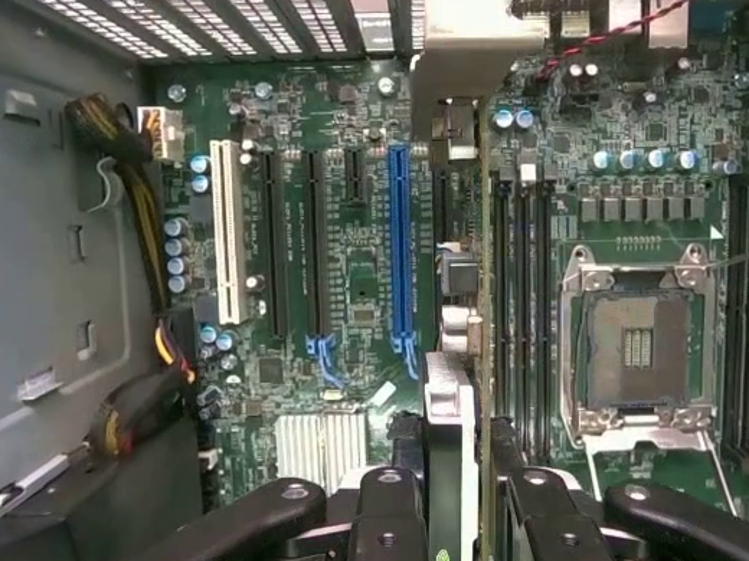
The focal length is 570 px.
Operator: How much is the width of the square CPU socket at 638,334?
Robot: 5 cm
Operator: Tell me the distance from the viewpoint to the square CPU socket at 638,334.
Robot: 28 cm
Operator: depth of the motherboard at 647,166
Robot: 27 cm
